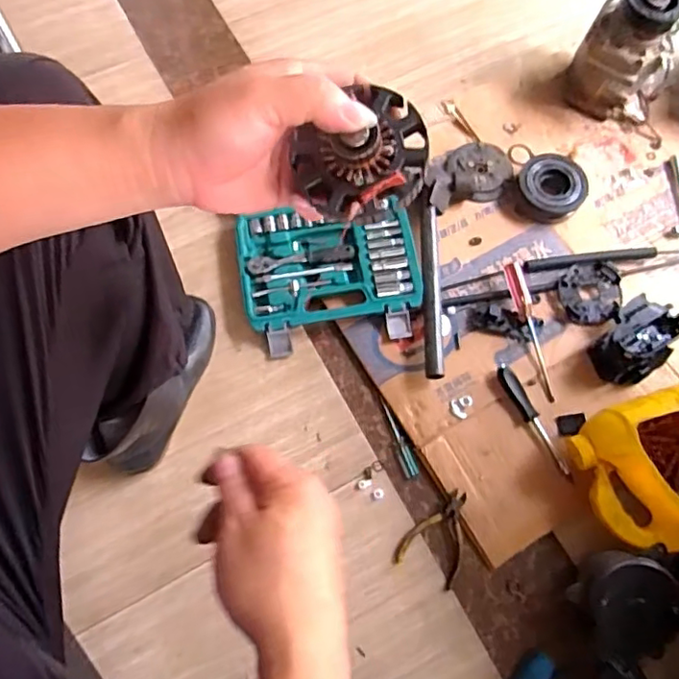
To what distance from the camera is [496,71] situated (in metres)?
1.040

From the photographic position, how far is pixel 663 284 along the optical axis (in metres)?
0.867

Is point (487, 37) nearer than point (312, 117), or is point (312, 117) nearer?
point (312, 117)

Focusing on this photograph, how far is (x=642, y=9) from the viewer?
2.858ft

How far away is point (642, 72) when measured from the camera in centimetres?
91.7

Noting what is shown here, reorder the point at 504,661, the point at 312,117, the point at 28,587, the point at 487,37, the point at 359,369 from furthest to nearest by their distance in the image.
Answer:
the point at 487,37
the point at 359,369
the point at 504,661
the point at 28,587
the point at 312,117

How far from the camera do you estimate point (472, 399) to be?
0.795 meters

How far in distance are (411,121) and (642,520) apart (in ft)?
2.071

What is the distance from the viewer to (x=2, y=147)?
1.013 ft

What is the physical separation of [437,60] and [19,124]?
0.904 m

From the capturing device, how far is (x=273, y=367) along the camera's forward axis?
0.828 metres

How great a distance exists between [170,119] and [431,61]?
877 millimetres

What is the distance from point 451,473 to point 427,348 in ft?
0.550

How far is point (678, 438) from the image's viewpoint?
74.2 cm

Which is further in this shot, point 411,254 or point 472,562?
point 411,254

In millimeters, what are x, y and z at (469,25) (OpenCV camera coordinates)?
(239, -580, 1085)

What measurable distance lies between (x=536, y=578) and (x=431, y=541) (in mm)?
133

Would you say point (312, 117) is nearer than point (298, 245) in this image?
Yes

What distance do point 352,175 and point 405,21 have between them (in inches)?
36.28

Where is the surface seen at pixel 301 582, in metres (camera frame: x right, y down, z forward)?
(-0.019, 0.118, 0.287)

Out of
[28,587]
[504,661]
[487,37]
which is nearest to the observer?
[28,587]

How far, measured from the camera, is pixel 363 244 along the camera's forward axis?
856mm

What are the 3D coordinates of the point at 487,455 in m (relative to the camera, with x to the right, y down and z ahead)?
(0.193, 0.152, 0.773)
